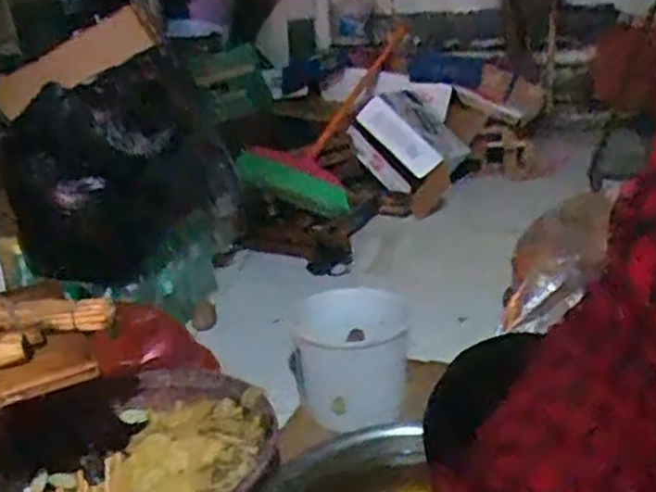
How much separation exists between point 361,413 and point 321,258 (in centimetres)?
63.6

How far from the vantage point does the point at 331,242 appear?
1701 millimetres

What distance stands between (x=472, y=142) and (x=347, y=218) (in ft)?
1.517

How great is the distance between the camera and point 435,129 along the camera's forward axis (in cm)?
192.1

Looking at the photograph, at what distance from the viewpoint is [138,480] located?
87.9 cm

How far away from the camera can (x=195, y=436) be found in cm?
92.6

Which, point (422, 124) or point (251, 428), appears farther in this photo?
point (422, 124)

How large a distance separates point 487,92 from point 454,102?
0.367 ft

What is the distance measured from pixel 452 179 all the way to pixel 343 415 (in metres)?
0.994

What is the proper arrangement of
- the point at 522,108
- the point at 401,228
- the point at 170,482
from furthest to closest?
the point at 522,108 > the point at 401,228 > the point at 170,482

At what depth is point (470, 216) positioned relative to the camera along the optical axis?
77.04 inches

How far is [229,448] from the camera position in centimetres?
90.9

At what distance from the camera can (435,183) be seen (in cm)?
190.0

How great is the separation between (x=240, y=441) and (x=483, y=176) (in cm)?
124.8

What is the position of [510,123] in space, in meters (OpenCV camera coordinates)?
(0.502, -0.336, 2.000)

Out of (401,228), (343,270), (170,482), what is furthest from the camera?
(401,228)

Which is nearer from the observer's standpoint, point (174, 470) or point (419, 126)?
point (174, 470)

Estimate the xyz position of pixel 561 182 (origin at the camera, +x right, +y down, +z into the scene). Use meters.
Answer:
(0.632, -0.170, 1.968)

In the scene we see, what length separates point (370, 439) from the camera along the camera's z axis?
904 millimetres

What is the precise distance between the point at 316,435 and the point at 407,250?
0.818 m

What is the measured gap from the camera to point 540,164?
2.001m

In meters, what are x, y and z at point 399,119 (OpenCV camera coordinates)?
(0.185, -0.327, 1.887)
